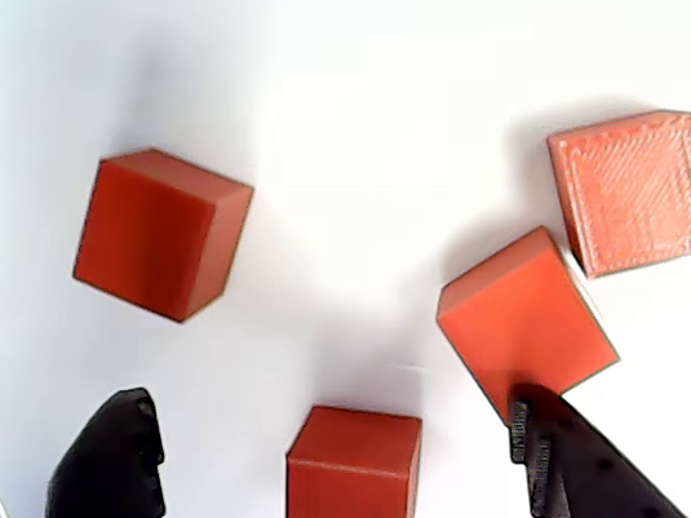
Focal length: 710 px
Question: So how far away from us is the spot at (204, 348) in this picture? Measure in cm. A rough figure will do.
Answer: 13

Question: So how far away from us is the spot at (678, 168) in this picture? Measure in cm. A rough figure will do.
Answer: 9

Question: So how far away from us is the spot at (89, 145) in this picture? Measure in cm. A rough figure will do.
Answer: 13

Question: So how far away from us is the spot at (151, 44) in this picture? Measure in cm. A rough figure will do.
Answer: 12

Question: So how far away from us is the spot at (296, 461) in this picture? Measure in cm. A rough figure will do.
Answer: 10

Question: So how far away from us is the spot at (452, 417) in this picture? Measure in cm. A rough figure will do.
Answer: 12

